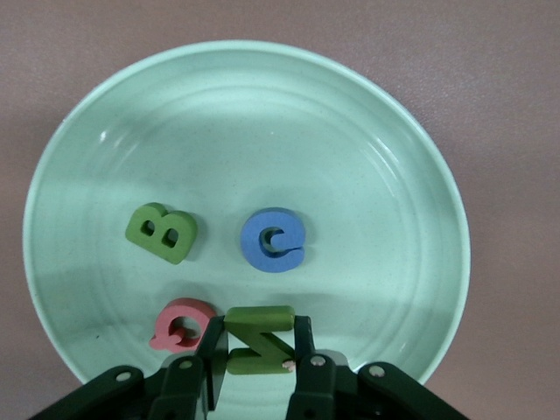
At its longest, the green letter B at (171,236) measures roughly 32 mm.
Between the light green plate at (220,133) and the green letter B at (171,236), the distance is 57 mm.
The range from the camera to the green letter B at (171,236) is 169 mm.
